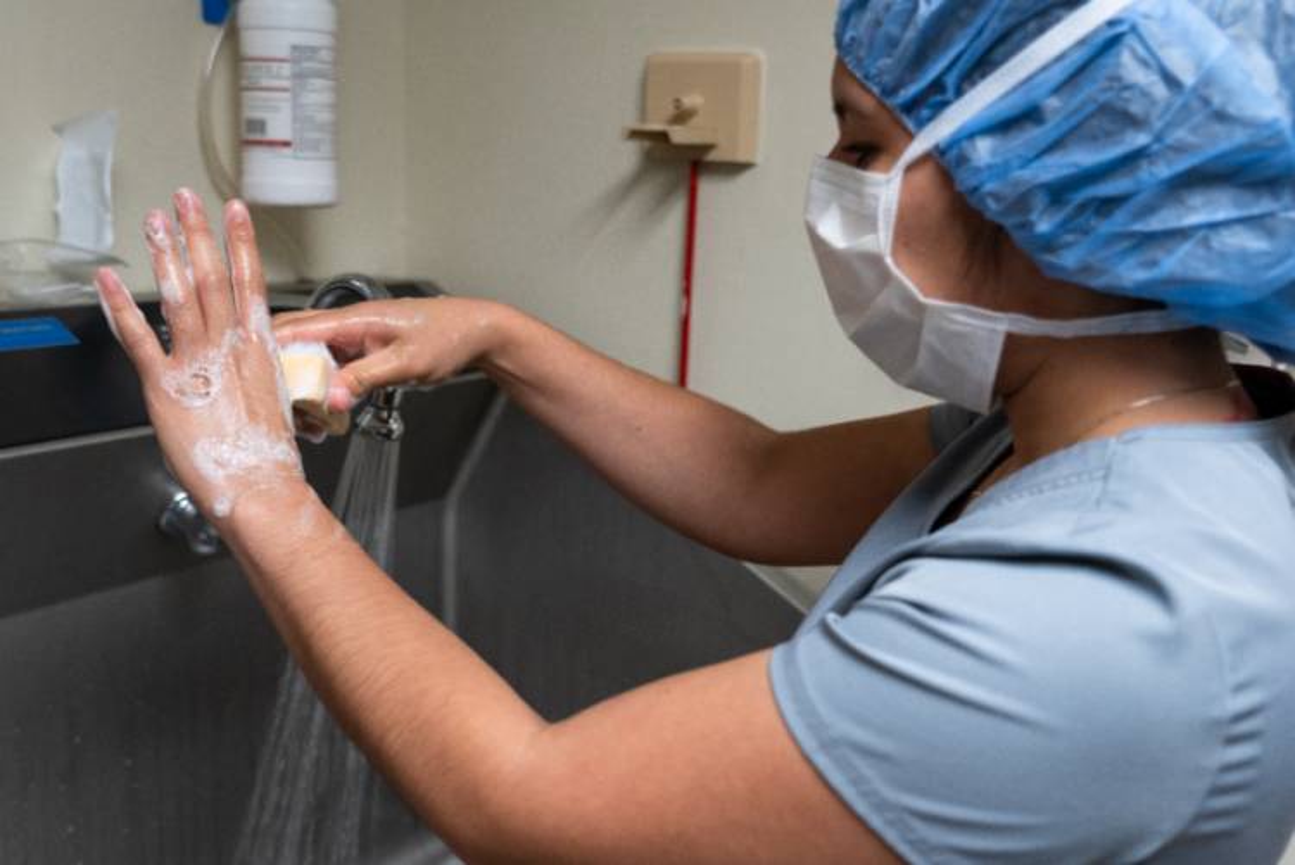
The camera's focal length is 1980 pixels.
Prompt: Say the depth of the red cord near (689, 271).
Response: 1.73 m

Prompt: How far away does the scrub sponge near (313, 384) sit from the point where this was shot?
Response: 1.26 m

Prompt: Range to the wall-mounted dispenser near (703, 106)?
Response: 1.67 m

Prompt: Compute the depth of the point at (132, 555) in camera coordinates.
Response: 1.51 m

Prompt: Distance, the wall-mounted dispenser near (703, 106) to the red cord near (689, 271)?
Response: 0.15 m

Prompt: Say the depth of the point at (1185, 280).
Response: 1.07 m

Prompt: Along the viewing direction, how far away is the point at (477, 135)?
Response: 1.88 m

